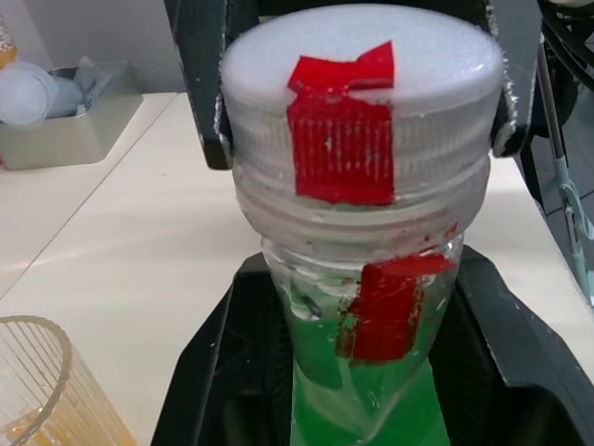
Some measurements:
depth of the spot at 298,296 6.3 centimeters
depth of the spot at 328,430 8.8 centimeters
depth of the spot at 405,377 7.3 centimeters
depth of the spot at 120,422 18.9 centimeters
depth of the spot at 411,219 5.4 centimeters
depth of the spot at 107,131 49.1 centimeters
